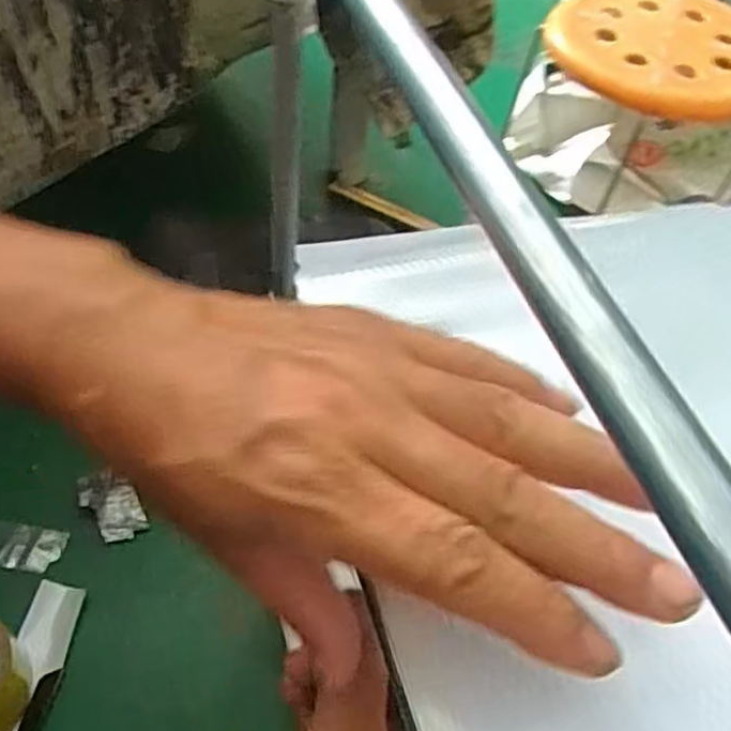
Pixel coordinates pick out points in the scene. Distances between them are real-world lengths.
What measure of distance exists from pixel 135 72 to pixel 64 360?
0.509m

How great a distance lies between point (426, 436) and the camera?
8.08 inches

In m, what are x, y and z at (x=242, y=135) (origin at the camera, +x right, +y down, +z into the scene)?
(-0.170, -0.315, 0.986)

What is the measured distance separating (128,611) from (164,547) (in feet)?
0.197

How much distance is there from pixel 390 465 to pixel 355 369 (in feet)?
0.104

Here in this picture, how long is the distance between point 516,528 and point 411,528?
0.090ft

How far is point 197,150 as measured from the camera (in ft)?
3.270

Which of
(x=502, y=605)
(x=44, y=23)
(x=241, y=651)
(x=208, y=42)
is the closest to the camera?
(x=502, y=605)

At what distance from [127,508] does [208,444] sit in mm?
492

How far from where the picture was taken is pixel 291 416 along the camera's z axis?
0.200 m

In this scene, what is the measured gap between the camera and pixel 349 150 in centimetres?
90.1

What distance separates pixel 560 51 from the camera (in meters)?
0.769

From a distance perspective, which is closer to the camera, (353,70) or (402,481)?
(402,481)

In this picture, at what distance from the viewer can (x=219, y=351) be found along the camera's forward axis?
216mm

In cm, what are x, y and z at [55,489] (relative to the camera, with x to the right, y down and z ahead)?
(-28.2, 11.3, 65.0)

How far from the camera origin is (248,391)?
0.206 meters

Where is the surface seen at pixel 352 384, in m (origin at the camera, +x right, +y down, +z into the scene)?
(-0.004, 0.005, 0.211)

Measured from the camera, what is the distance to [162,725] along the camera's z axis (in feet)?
1.840

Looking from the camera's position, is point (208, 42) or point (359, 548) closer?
point (359, 548)

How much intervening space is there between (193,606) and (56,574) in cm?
12.4

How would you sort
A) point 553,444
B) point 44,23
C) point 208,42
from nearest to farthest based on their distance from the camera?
point 553,444 → point 44,23 → point 208,42

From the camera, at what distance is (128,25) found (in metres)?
0.590
